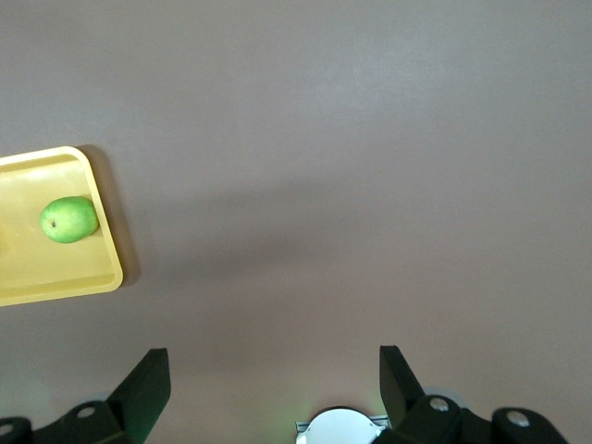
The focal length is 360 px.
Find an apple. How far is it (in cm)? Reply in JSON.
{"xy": [69, 218], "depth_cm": 57.5}
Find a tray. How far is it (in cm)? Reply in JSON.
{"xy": [55, 289], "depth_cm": 65.8}
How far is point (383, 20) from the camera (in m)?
0.53
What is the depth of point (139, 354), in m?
0.71
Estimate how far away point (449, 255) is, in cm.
61.2
